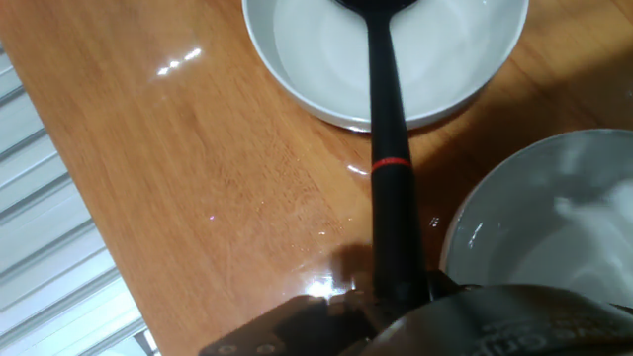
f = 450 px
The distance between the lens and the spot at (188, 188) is 35.9 centimetres.
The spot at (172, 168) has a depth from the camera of 36.2 centimetres.
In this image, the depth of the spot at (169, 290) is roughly 35.1 centimetres.
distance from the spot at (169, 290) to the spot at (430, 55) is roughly 27.1 centimetres
